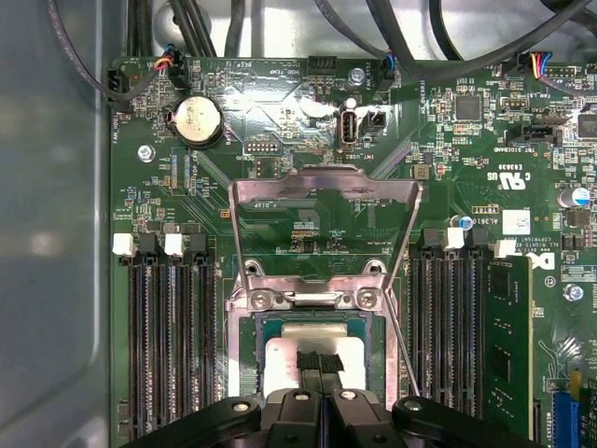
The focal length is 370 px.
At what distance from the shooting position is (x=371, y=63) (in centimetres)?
17.1

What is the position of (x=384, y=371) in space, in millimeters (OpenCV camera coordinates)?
(39, 65, 167)

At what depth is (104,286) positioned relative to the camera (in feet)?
0.532

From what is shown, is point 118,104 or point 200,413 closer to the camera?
point 200,413

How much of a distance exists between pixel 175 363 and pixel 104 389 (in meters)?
0.034

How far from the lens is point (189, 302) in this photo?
16.5 cm

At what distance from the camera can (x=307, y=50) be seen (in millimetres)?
183

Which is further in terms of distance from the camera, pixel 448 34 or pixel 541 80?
pixel 448 34

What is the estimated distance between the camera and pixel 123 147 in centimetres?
16.7

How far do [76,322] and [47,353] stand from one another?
19 mm

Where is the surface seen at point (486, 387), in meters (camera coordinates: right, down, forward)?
(0.084, 0.071, 0.164)

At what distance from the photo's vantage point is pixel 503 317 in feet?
0.501

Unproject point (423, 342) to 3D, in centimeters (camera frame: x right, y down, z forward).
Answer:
(5.7, 5.2, 16.8)

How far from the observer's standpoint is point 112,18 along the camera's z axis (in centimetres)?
17.1

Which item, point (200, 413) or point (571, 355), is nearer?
point (200, 413)

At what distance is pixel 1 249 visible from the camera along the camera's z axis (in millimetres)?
107

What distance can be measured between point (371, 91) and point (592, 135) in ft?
0.352

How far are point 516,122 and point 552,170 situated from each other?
2.8 cm

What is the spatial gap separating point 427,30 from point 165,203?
0.155 m

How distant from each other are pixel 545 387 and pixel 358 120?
0.153 m

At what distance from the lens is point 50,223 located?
0.424 feet

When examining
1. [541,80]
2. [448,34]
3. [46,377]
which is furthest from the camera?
[448,34]

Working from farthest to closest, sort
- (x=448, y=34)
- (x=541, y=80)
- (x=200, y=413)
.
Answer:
(x=448, y=34), (x=541, y=80), (x=200, y=413)
